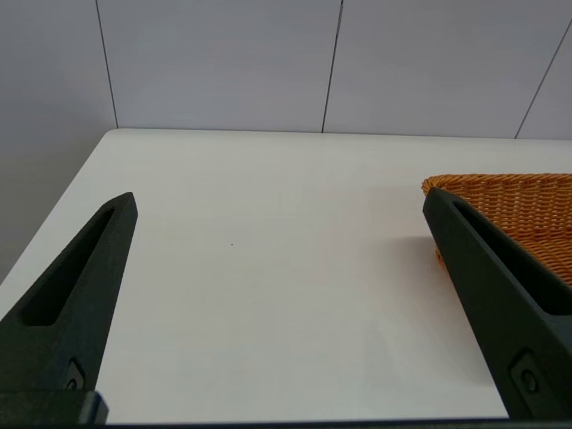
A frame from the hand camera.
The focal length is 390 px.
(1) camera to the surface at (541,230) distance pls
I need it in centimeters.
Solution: 52.5 cm.
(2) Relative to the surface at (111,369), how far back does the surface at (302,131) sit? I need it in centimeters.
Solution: 44.4 cm.
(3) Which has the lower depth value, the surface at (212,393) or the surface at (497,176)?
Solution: The surface at (212,393).
